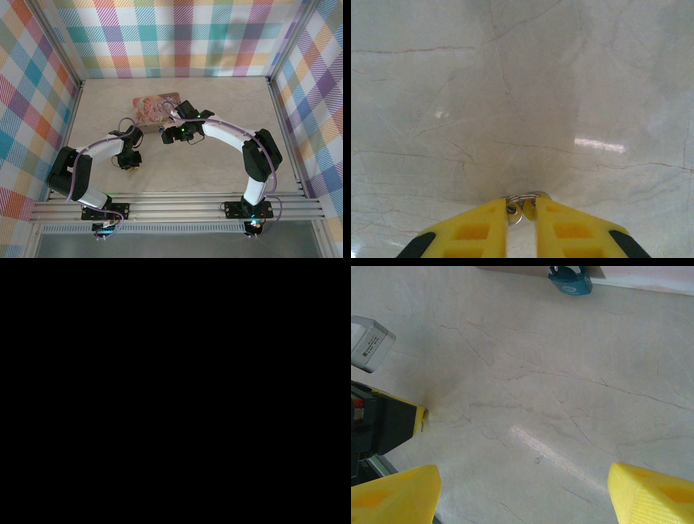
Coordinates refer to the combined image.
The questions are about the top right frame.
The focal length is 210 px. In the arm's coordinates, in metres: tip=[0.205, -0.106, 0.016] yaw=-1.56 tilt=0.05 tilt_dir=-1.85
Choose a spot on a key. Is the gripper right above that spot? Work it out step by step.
Key: pixel (516, 210)
Where the gripper would land: (520, 204)
Error right in the picture ≈ -0.002 m
Error up in the picture ≈ -0.005 m
Picture right, in the arm's axes = (cos(yaw), sin(yaw)) = (cos(-1.56), sin(-1.56)) = (0.011, -1.000)
Picture up, in the arm's axes = (-sin(yaw), cos(yaw)) = (1.000, 0.011)
Move = error right × picture right + error up × picture up = -0.002 × (0.011, -1.000) + (-0.005) × (1.000, 0.011) = (-0.005, 0.002) m
Target = tip + move = (0.205, -0.106) + (-0.005, 0.002) = (0.200, -0.104) m
Length of the move = √((-0.005)² + 0.002²) = 0.005 m
Lined up (within 0.02 m)? 0.005 < 0.02, so yes
